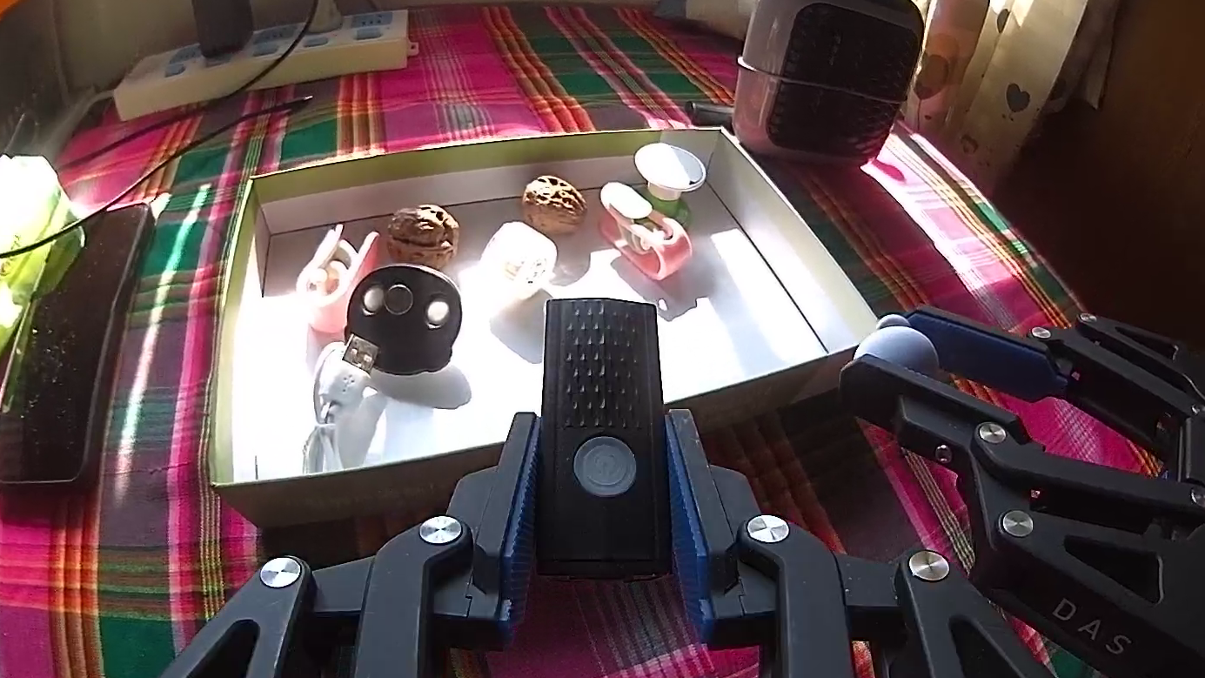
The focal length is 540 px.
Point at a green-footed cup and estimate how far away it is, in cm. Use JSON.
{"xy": [669, 176], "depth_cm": 24.5}
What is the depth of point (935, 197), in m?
0.356
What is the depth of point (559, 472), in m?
0.104
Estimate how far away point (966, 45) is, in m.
0.399
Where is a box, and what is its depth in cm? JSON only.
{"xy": [776, 239], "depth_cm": 25.2}
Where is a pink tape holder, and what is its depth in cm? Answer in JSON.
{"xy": [646, 239], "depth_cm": 23.2}
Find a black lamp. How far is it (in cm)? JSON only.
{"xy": [602, 439], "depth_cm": 10.8}
